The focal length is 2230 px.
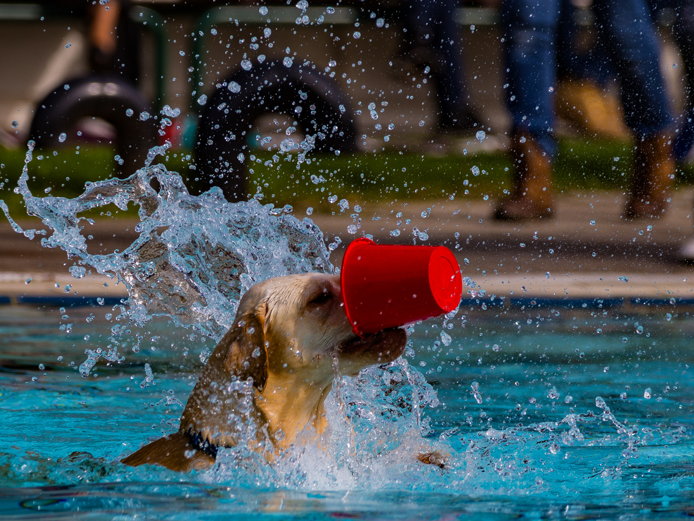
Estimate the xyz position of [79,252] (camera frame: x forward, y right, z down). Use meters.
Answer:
(9.84, -1.18, -0.04)

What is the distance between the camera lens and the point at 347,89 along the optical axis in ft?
86.4

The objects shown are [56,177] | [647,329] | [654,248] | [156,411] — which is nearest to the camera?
[156,411]

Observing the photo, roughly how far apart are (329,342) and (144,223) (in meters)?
2.68

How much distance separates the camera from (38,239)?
1593cm

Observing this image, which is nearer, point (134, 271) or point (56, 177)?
point (134, 271)

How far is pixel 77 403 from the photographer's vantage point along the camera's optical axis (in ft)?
30.4

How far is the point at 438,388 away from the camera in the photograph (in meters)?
9.86

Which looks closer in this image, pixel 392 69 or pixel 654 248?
pixel 654 248

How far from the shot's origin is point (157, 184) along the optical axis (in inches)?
655

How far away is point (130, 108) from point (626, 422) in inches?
428

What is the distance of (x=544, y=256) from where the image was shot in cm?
1439

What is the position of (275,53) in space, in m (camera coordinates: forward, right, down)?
(26.60, -0.86, -2.47)

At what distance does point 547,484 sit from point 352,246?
925 millimetres

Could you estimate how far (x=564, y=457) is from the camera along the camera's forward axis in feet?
24.3

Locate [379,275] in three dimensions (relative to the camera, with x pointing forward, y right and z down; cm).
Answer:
(607, 9, 4)

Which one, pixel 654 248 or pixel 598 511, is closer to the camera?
pixel 598 511

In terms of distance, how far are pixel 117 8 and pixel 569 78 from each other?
215 inches

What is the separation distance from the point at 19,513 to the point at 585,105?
18583mm

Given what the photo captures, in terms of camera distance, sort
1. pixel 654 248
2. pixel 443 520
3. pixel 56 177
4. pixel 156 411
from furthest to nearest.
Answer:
1. pixel 56 177
2. pixel 654 248
3. pixel 156 411
4. pixel 443 520

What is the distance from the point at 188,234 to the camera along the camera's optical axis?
9.30 metres

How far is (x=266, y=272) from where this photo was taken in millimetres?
8709

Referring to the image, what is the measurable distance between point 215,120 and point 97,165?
2.76 metres
